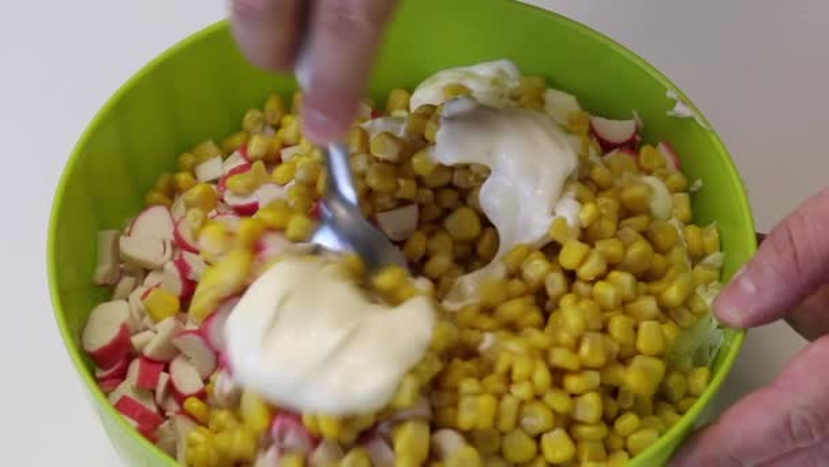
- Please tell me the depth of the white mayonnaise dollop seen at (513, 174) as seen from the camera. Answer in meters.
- I'd estimate 0.595 meters.
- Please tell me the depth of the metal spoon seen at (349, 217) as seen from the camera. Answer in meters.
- I'd estimate 0.589 meters.
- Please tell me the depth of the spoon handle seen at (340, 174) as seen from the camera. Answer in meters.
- I'd estimate 0.586 meters.
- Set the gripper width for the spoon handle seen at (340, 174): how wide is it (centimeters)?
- Looks like 0.8 centimeters.
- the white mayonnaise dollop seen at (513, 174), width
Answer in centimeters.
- Probably around 5.0 centimeters.
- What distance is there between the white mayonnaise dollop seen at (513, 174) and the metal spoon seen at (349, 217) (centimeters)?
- Roughly 6.1 centimeters in a straight line.
